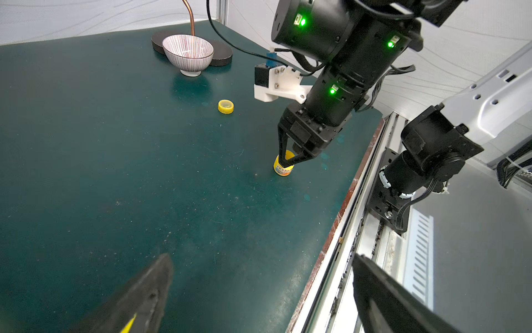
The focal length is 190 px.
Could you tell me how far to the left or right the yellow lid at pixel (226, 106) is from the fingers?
8.0 centimetres left
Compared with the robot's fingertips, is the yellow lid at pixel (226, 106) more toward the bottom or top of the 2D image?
top
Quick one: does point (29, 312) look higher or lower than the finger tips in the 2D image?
lower
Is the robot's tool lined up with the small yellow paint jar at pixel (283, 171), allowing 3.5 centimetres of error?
no
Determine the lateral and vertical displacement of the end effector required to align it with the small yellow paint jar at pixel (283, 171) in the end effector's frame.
3.5 centimetres right, 7.3 centimetres down
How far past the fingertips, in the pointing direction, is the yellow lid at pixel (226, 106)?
34.4 centimetres
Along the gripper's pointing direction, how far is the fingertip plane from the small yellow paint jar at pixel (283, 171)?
21.8 centimetres
